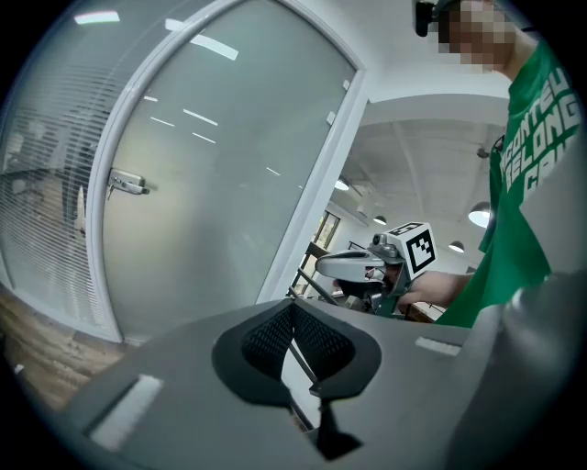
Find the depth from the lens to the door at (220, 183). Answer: 53.8 centimeters
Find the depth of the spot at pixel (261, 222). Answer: 69.9 centimeters
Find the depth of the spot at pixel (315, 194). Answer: 75.9 centimeters
